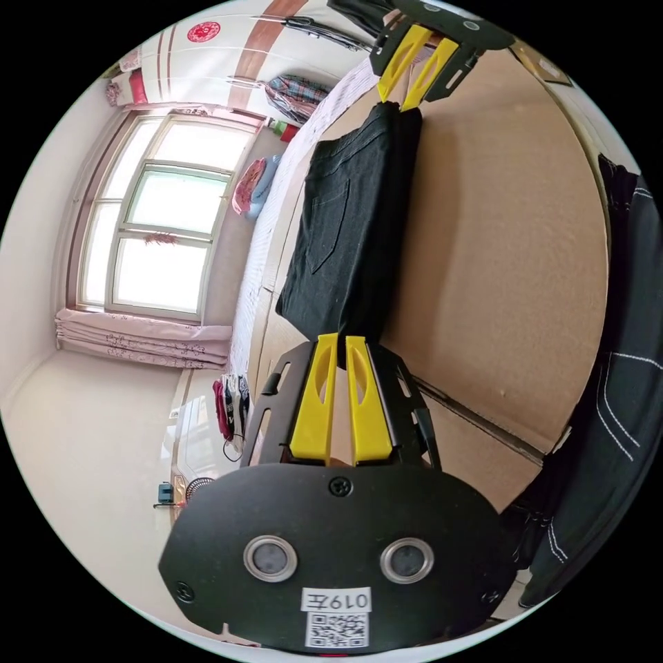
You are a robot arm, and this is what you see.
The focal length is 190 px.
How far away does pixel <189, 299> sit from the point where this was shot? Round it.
105 in
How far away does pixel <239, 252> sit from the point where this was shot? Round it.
102 in
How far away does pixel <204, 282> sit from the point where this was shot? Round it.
100 in
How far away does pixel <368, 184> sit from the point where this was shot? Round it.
9 in
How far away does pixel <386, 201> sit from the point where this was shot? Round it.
8 in
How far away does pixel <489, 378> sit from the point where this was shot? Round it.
6 in
